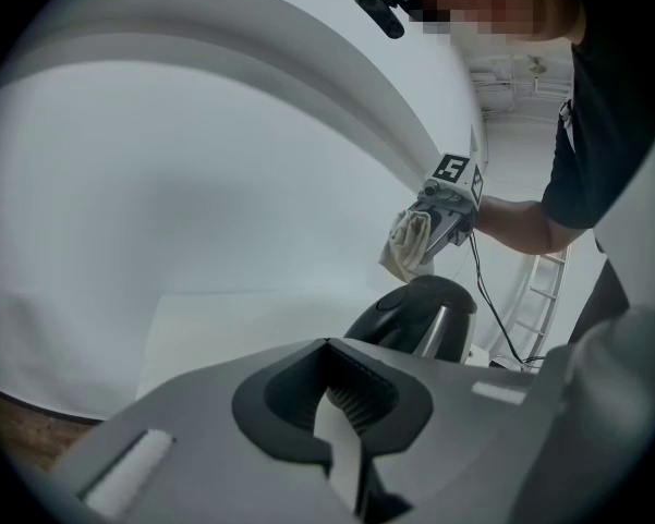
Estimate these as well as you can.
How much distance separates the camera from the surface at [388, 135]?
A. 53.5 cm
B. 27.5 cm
A

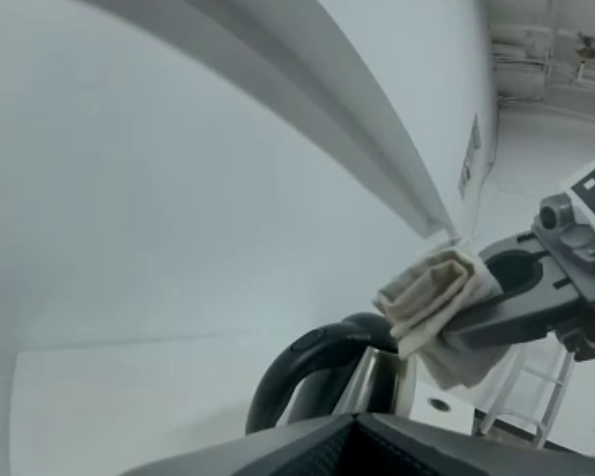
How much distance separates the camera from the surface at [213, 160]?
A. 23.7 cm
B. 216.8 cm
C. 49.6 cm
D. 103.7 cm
C

